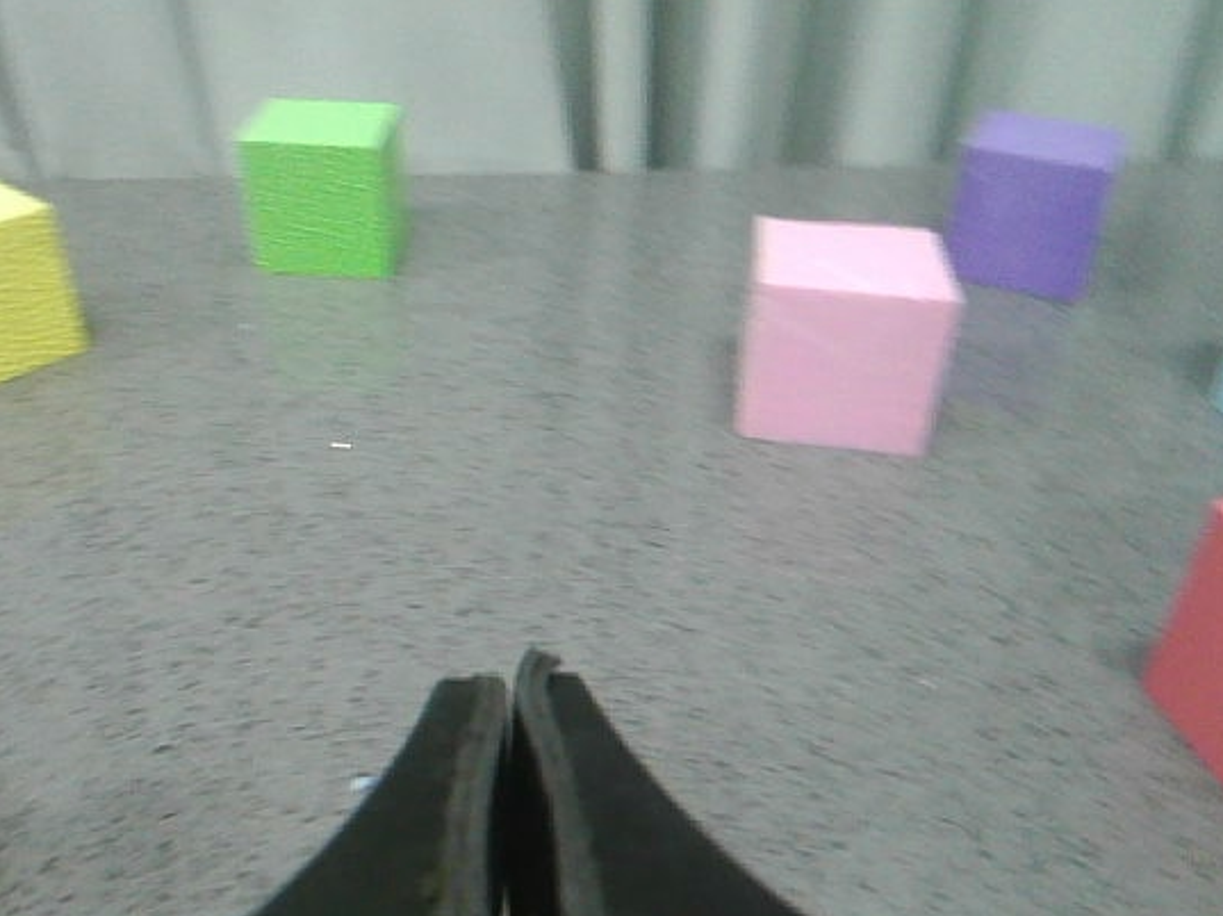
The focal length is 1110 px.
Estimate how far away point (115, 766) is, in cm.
27.2
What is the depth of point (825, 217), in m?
0.57
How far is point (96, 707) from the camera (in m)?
0.29
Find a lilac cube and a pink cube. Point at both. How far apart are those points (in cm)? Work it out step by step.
Lilac cube: pixel (1035, 181), depth ≈ 47.7 cm
Pink cube: pixel (852, 317), depth ≈ 36.6 cm
Gap in the image plane ≈ 13.4 cm
Depth gap = 47.7 - 36.6 = 11.1 cm
Total distance = sqrt(gap in the image plane^2 + depth gap^2) = sqrt(13.4^2 + 11.1^2) = 17.4 cm
